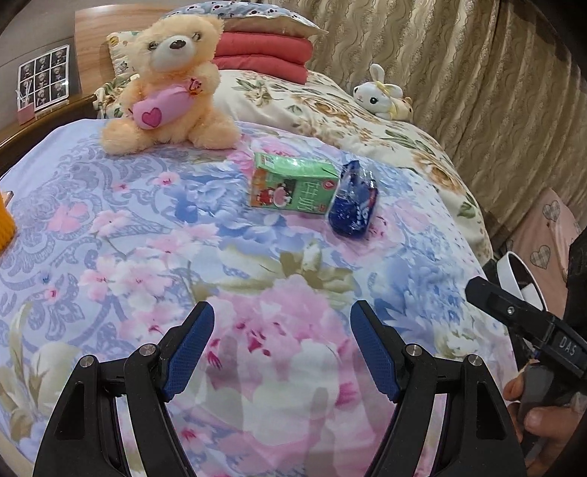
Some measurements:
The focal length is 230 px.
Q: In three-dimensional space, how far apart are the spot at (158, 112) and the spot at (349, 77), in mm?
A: About 1505 millimetres
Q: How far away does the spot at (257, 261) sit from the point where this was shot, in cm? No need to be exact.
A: About 18 centimetres
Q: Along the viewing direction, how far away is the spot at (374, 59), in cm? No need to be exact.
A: About 108 centimetres
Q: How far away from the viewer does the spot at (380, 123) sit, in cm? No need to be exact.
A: About 62 centimetres
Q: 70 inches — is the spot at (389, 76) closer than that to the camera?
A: Yep
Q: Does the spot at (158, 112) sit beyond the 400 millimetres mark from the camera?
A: Nope
